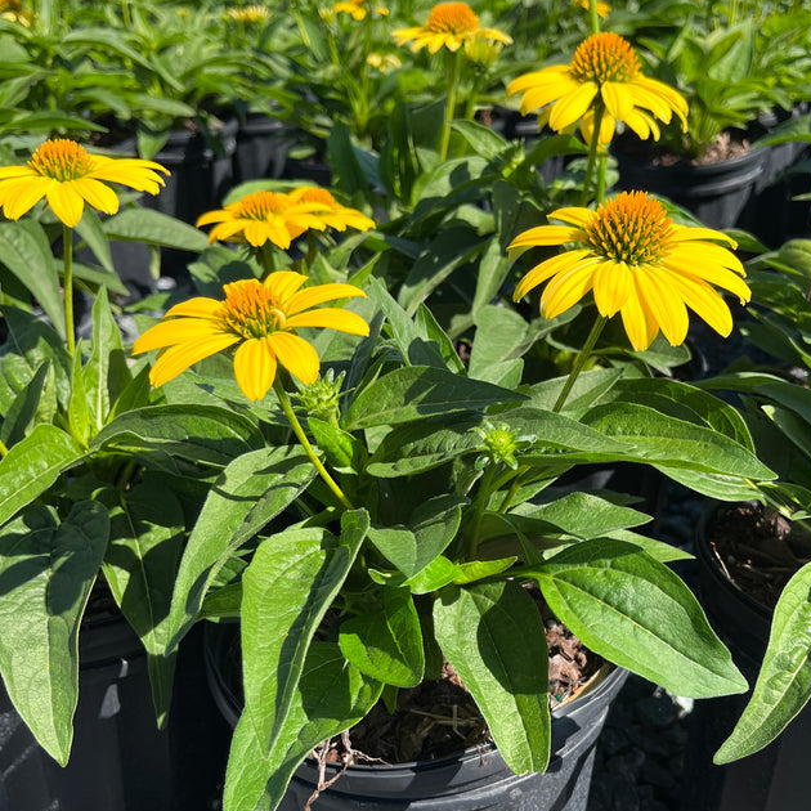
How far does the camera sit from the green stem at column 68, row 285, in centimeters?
60.1 cm.

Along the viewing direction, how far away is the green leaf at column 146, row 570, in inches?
23.3 in.

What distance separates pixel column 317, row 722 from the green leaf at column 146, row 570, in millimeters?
112 mm.

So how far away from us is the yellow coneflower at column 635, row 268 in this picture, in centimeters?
51.4 cm.

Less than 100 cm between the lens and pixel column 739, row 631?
Yes.

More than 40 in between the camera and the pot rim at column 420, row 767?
No.

